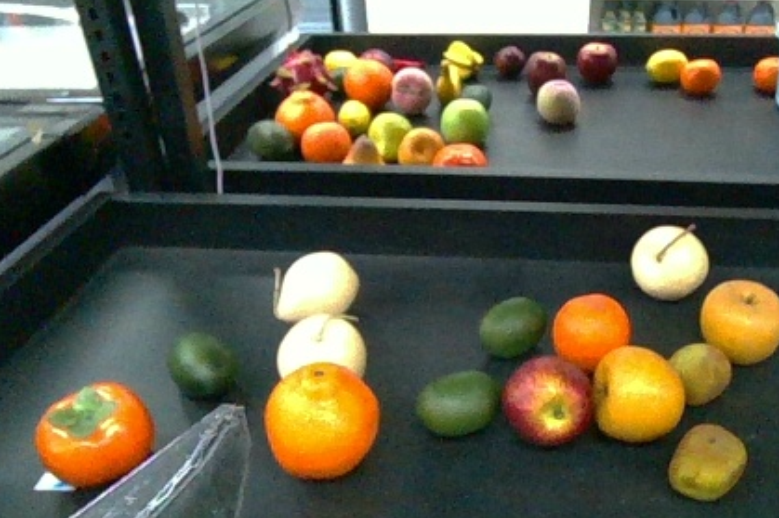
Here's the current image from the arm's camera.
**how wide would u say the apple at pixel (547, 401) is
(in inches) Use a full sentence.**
A grasp on the apple at pixel (547, 401) requires a jaw opening of about 3.2 in.

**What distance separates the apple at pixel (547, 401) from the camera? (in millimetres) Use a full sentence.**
From where the picture was taken, the apple at pixel (547, 401) is about 661 mm away.

